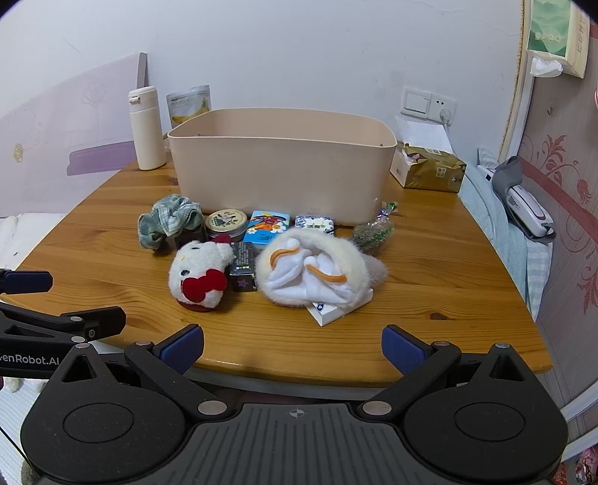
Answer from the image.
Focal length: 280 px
How far from the camera would you say the red bow at x=194, y=289 is (inches)? Return JSON.
Answer:
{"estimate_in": 8.6}
Which is nearer to the camera, would you say: the gold tissue box at x=430, y=168 or the green checked cloth at x=168, y=220? Return JSON.
Answer:
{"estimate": "green checked cloth"}
Compute the depth of the blue tissue pack at x=267, y=226 in camera coordinates. In inches, please. Return JSON.
Answer:
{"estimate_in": 12.6}
Tell me the distance from the viewpoint to the snack bag at x=189, y=106. In inches, please. Return JSON.
Answer:
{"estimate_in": 21.4}
I want the one farther from the camera, the white flask at x=147, y=129 or the wooden table at x=430, y=269. Return JSON.
Answer:
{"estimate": "white flask"}
please estimate depth for the beige plastic bin at x=280, y=168
In inches, please. Return JSON.
Answer:
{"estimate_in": 12.0}
